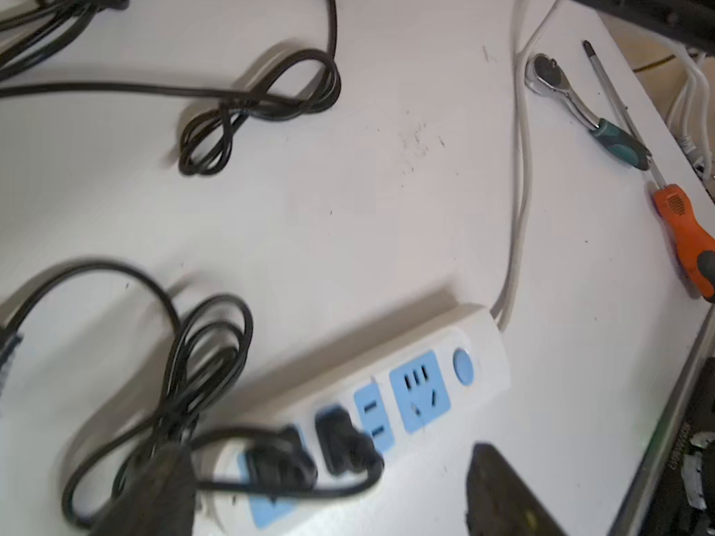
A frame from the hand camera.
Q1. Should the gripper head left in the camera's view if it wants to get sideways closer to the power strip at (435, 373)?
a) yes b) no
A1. b) no

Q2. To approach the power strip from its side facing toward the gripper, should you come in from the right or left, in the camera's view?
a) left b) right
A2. a) left

